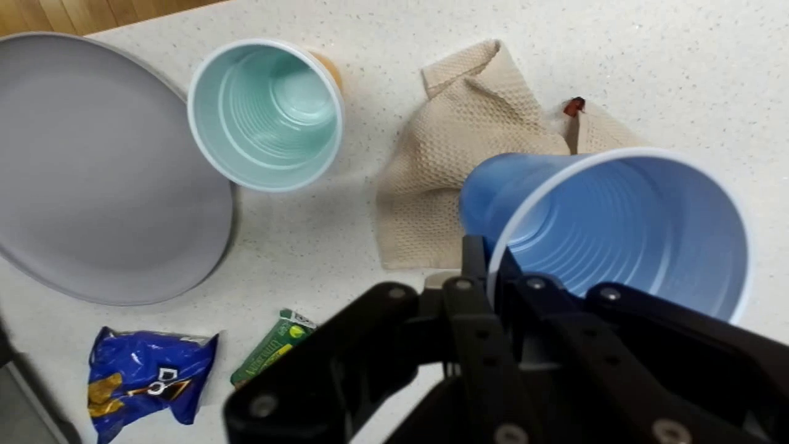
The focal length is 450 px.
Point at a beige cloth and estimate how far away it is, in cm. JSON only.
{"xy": [478, 121], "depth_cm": 37.2}
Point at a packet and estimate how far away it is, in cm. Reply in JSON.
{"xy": [149, 364], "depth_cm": 48.2}
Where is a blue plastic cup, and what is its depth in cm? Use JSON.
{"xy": [620, 216], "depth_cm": 22.0}
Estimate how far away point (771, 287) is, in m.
0.455
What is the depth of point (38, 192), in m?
0.422
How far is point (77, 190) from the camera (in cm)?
42.3
